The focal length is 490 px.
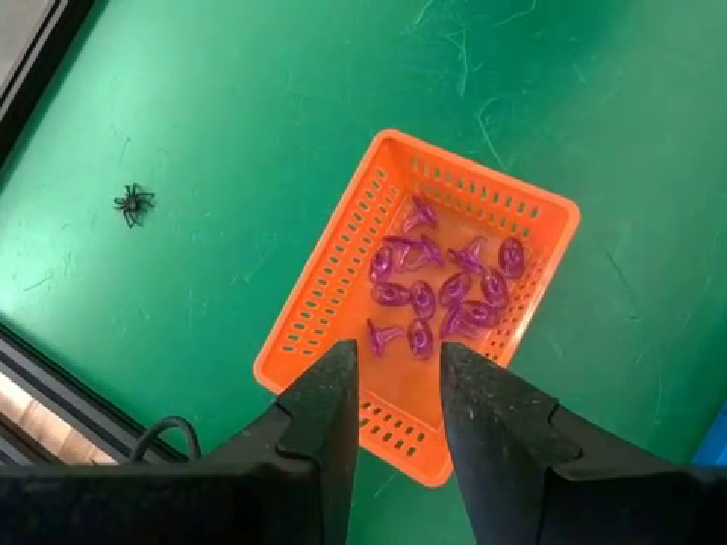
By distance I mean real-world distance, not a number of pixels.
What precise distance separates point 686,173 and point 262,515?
319mm

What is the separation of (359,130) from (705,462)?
26.6cm

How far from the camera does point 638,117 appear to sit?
292 mm

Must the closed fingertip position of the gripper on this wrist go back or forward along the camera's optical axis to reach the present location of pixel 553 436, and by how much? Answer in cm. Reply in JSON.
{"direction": "back", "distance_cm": 4.5}

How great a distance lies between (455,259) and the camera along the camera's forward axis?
11.72 inches

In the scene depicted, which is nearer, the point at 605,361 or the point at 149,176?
the point at 605,361

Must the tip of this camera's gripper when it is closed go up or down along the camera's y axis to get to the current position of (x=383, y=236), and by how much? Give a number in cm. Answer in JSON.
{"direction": "up", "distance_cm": 4.2}

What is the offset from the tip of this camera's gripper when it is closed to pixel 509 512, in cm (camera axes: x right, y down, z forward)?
(1.3, 1.4, -4.0)

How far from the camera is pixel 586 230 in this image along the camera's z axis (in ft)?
0.943

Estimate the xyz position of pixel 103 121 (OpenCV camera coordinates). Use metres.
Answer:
(-0.206, -0.120, 0.384)

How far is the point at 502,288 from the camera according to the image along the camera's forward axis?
28.6cm

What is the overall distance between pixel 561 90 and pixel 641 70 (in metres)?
0.047

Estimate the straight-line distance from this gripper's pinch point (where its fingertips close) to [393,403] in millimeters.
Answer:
189

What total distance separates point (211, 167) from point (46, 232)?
148 mm

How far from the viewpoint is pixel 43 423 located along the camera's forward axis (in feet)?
1.140

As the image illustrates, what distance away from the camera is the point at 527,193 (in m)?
0.241

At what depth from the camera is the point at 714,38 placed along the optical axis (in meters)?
0.290

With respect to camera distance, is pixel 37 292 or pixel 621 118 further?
pixel 37 292

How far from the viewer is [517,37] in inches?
12.52

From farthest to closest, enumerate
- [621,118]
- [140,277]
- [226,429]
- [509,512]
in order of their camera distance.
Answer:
[140,277], [226,429], [621,118], [509,512]

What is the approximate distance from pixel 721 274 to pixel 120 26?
0.462m

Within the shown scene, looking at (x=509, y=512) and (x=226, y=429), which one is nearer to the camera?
(x=509, y=512)

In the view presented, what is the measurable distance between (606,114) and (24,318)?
1.421 ft

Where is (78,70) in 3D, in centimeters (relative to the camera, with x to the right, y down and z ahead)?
(-23.6, -16.8, 40.0)

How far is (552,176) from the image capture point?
29.7 centimetres

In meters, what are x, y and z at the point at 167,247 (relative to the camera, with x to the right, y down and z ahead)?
(-0.141, -0.018, 0.351)

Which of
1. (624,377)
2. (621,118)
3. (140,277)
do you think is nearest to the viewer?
(624,377)
